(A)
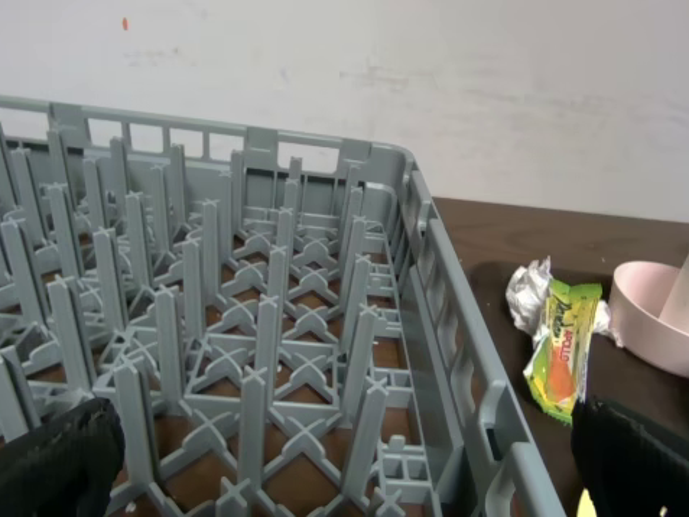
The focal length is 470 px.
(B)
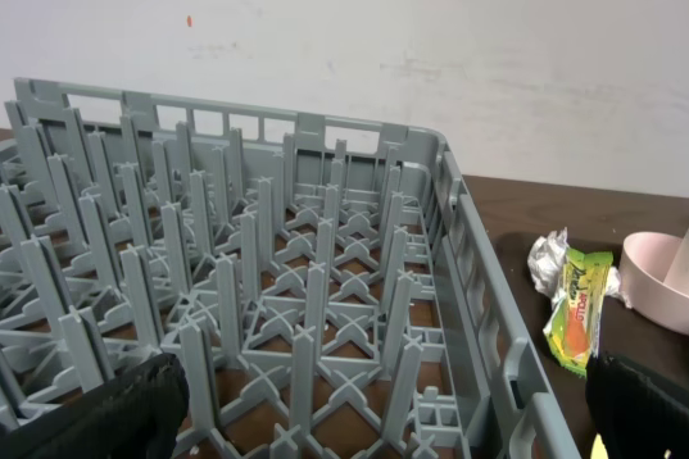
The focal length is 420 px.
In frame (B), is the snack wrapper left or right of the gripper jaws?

Right.

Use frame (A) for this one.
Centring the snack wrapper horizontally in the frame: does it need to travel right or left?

Left.

